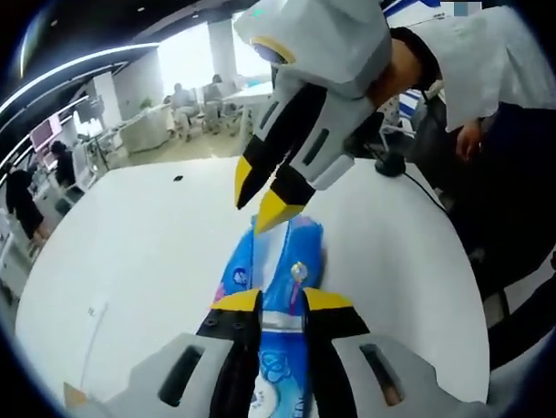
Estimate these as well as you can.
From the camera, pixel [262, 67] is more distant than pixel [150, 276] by 3.14 metres.
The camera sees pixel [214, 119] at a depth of 3.07 metres.
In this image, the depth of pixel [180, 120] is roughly 2.93 metres.
